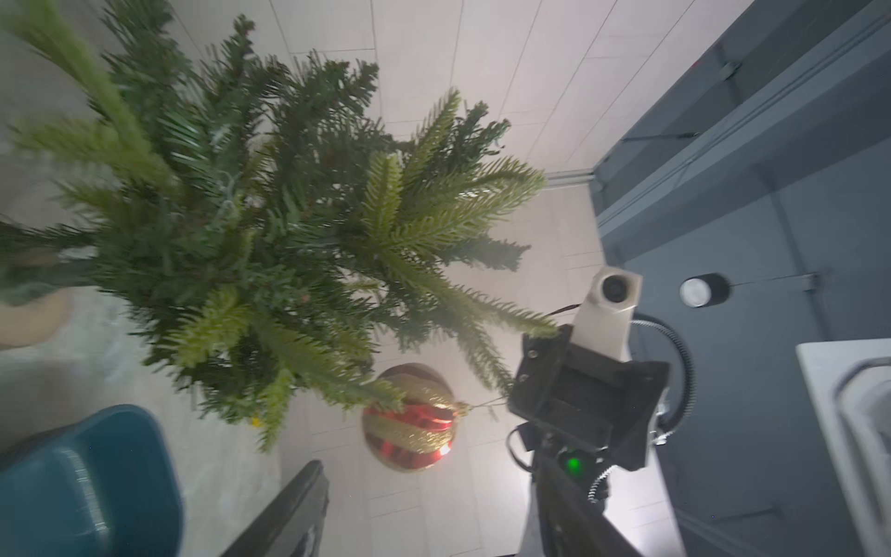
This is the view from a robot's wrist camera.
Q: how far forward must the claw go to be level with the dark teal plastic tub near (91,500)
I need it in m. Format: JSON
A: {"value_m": 0.104}
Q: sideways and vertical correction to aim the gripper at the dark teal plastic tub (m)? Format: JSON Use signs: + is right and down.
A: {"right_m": -0.303, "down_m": 0.188}
